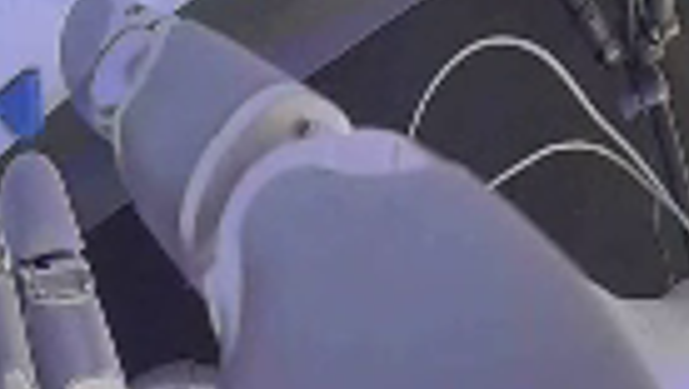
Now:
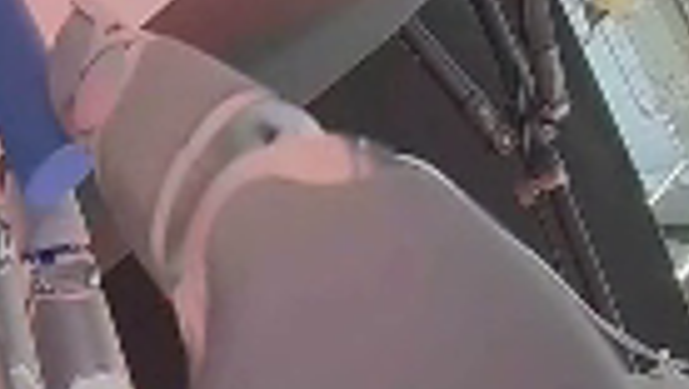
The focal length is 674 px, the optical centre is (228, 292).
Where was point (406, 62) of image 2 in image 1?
out of view
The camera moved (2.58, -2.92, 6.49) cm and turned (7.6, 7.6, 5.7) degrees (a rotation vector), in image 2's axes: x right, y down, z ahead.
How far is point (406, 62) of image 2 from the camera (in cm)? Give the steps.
Match in image 1: out of view, so can't triangulate
Depth by eye: about 65.4 cm
